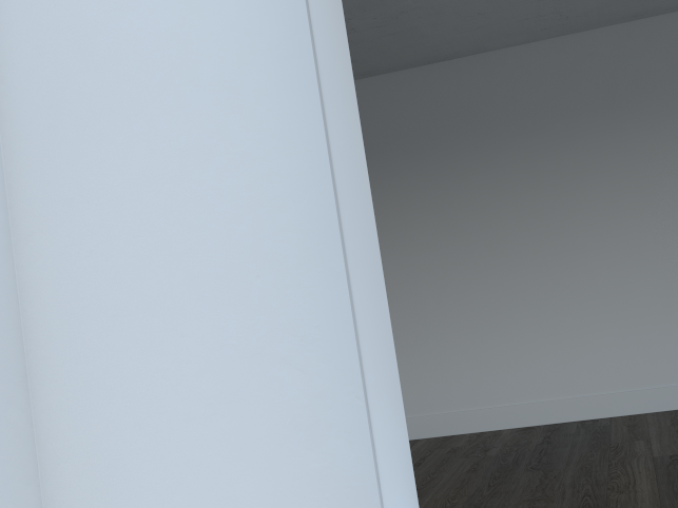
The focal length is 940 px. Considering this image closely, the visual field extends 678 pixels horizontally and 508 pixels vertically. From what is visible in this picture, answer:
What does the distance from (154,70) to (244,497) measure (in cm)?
129

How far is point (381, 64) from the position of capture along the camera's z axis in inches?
313

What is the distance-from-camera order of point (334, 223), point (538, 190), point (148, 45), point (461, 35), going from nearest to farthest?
point (334, 223), point (148, 45), point (461, 35), point (538, 190)

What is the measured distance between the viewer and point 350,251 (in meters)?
2.33

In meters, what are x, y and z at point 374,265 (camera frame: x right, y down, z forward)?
(0.10, 0.03, 2.53)

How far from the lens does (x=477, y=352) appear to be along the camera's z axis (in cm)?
802

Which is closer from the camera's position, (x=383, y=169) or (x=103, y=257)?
(x=103, y=257)

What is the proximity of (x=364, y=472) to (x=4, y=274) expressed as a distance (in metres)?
1.25

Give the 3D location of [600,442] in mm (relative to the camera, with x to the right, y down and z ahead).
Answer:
(1871, 1345, 6684)

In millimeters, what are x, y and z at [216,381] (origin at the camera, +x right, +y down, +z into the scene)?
(-355, 368, 2754)

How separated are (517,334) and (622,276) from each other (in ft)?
3.29

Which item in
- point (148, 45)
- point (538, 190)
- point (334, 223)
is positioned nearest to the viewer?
point (334, 223)

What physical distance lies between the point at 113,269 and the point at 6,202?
426mm

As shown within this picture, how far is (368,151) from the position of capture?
27.3 feet

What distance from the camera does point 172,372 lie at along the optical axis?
9.17 feet

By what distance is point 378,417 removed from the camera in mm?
2328

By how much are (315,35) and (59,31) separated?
1.01 m

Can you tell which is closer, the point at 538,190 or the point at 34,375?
the point at 34,375

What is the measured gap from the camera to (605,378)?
25.3ft

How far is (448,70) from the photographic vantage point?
8.12m

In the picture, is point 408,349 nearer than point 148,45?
No

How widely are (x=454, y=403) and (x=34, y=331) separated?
18.4 ft

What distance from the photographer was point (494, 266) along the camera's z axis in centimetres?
799
